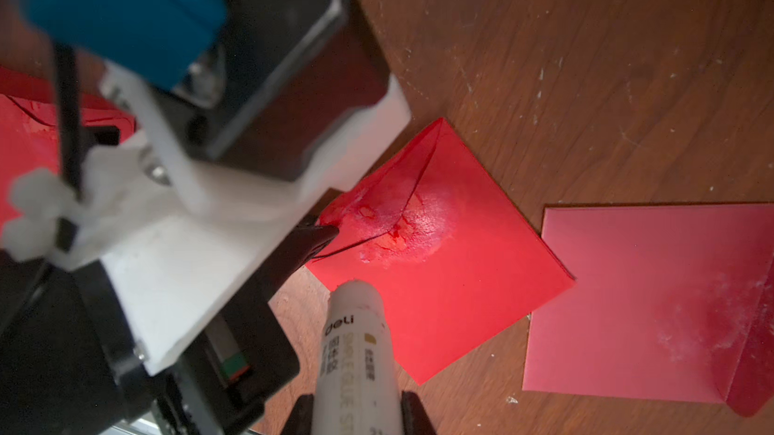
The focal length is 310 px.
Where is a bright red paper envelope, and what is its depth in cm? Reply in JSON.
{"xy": [689, 316], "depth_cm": 19.1}
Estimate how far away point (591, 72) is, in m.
0.17
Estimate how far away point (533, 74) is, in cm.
17.2
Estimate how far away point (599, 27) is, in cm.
16.2
